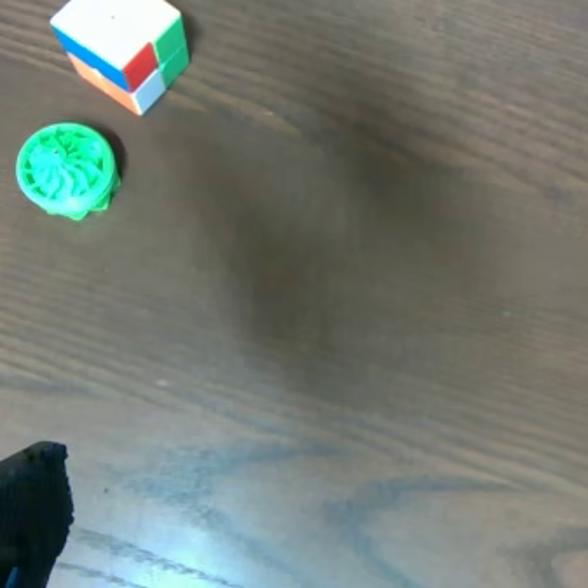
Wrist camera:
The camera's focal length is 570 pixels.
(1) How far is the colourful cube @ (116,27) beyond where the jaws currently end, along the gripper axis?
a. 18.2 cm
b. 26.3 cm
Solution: b
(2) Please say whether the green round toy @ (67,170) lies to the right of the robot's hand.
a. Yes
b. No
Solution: b
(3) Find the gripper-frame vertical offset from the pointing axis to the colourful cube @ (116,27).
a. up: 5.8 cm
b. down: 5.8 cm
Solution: a
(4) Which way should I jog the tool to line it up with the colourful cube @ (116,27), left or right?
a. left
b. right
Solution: a
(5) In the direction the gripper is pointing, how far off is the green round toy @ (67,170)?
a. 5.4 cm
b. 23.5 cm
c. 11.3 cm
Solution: b
